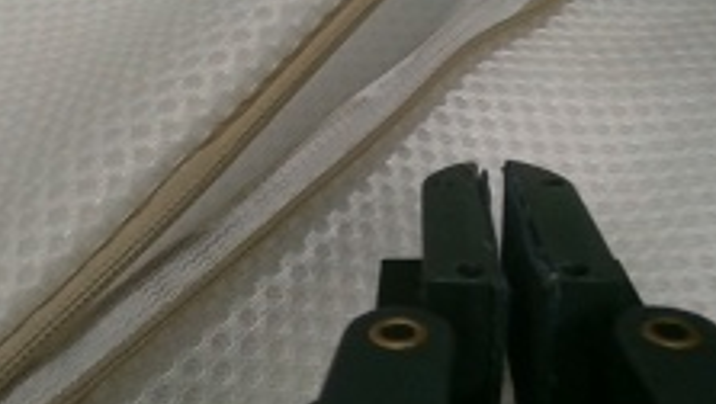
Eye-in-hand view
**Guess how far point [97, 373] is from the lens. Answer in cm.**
About 9.2 centimeters.

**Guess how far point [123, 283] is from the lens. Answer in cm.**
About 9.9 centimeters.

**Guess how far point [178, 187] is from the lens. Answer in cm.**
About 11.2 centimeters.

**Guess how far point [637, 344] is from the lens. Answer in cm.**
About 6.4 centimeters.

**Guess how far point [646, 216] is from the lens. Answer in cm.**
About 9.8 centimeters.

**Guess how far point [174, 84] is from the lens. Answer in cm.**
About 11.5 centimeters.

